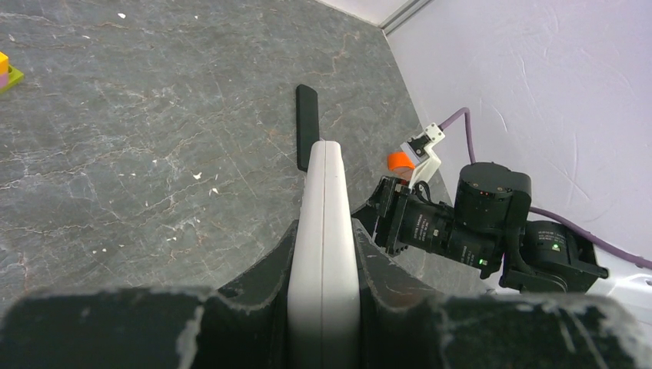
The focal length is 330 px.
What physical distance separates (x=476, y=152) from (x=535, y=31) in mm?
273

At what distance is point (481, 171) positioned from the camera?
1.112 ft

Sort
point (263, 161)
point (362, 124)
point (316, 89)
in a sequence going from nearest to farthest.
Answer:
point (263, 161), point (316, 89), point (362, 124)

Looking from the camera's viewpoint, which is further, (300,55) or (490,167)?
(300,55)

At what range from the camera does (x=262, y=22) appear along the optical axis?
0.540 metres

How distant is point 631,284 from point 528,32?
0.579 m

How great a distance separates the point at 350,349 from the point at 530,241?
340mm

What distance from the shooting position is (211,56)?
0.442m

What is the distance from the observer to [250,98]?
1.523 feet

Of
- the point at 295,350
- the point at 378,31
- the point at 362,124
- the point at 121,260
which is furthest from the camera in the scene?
the point at 378,31

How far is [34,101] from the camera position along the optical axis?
291 millimetres

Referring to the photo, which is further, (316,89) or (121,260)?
(316,89)

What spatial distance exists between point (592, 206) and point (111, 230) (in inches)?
31.29

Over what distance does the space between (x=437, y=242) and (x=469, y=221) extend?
0.053m

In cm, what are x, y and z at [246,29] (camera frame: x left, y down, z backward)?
(13.0, -23.9, -50.7)

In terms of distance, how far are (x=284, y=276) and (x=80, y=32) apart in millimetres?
394

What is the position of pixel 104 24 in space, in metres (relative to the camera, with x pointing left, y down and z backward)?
(0.246, -0.175, -0.358)

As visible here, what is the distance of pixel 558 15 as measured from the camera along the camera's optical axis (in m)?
0.655

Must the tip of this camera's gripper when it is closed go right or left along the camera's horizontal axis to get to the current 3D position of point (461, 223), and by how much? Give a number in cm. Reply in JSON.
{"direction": "right", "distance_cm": 14.0}

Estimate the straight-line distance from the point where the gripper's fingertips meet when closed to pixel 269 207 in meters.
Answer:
0.288

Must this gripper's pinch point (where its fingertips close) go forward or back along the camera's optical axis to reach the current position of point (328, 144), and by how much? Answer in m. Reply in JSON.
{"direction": "forward", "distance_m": 0.025}

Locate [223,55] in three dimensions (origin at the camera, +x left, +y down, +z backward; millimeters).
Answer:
(150, -180, -459)

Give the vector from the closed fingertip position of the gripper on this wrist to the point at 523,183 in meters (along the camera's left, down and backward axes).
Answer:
(-0.187, -0.021, -0.169)

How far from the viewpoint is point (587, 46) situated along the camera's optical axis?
63.1 centimetres

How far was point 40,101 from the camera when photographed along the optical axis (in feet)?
0.962

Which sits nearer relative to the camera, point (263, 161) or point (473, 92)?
point (263, 161)

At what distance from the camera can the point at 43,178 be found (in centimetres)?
27.6
